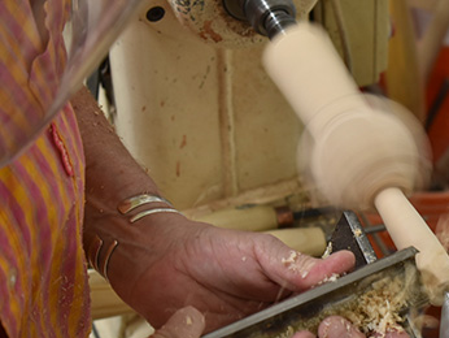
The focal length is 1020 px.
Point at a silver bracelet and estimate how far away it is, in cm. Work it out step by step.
Position in the image: (142, 202)
Edge pixels: (117, 207), (173, 206)
Size in pixels = √((173 - 117)² + (207 - 206)²) = 56 px
Physical size ≈ 4.7 cm
Depth = focal length · physical size / size in pixels = 1020 · 4.7 / 56 = 85.6 cm
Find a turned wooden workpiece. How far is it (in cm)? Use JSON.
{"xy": [357, 148], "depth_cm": 70.9}
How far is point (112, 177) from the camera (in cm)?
86.5
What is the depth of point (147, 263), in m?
0.859
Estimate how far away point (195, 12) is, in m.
0.787
